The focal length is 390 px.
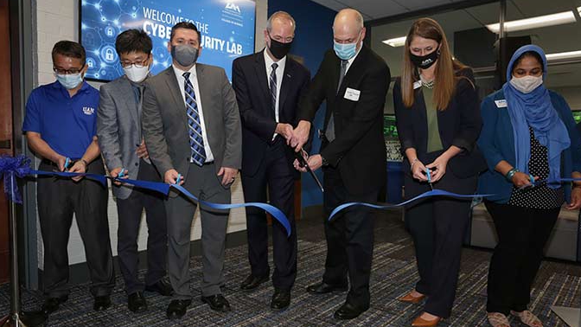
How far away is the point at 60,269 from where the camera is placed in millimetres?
2397

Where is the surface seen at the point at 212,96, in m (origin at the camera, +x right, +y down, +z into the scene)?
(-0.45, -0.39, 2.25)

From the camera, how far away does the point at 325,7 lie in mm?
6312

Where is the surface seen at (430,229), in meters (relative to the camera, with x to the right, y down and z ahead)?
(0.81, 0.38, 2.25)

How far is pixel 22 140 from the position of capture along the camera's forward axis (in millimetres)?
2731

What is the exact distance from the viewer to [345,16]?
6.96 ft

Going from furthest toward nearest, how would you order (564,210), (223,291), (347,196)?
1. (564,210)
2. (223,291)
3. (347,196)

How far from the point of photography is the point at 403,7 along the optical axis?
6225 millimetres

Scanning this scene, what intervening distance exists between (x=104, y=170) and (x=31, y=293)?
3.55ft

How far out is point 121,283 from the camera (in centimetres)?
284

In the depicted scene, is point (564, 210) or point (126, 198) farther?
point (564, 210)

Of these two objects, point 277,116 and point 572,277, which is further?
point 572,277

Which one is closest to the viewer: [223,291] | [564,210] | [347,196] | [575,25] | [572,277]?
[347,196]

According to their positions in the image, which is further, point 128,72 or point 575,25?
point 575,25

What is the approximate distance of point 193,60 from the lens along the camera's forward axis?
7.19 ft

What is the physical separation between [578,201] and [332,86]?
1477 millimetres

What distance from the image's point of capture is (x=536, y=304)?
262cm

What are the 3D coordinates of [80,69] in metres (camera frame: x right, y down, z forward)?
(-1.25, -0.56, 2.32)

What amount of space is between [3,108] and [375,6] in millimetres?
5254

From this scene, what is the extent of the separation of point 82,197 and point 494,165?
2400mm

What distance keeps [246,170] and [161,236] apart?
2.43 feet

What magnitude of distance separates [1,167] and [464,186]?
2424mm

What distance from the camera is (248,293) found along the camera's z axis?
2.66 metres
